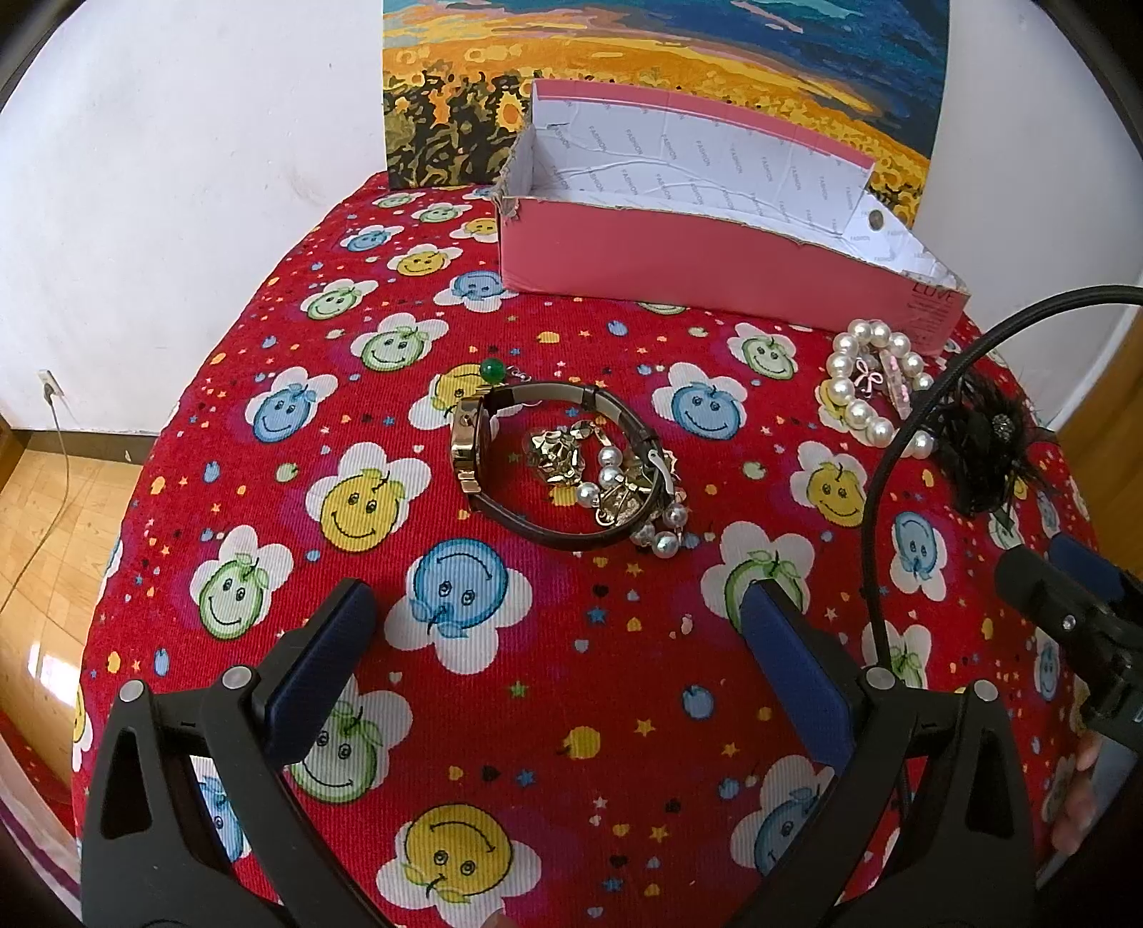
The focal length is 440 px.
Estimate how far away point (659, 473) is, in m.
0.127
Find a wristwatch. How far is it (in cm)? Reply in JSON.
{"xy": [473, 414], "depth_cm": 13.0}
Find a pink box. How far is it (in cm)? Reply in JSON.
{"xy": [649, 195], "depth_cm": 29.8}
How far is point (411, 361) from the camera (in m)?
0.168
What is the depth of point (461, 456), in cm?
12.2
